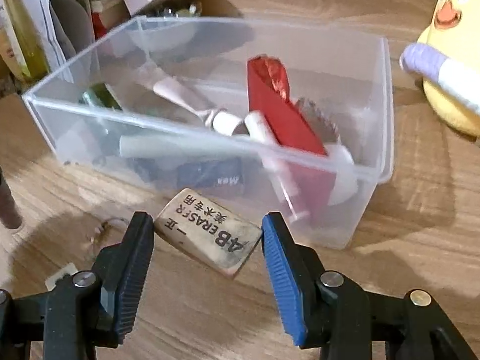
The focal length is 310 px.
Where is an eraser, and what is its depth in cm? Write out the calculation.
Position in the image: (208, 233)
Edge pixels: (163, 207), (250, 255)
Size in pixels = √((250 − 163)² + (255 − 207)²) = 99 px
Physical size ≈ 4.1 cm
Distance from the camera = focal length × physical size / size in pixels = 310 × 4.1 / 99 = 12.8 cm
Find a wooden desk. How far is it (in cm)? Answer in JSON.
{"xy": [434, 263], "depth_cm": 14.2}
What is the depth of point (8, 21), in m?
0.345
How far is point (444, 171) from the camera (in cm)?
19.0
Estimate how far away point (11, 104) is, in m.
0.395
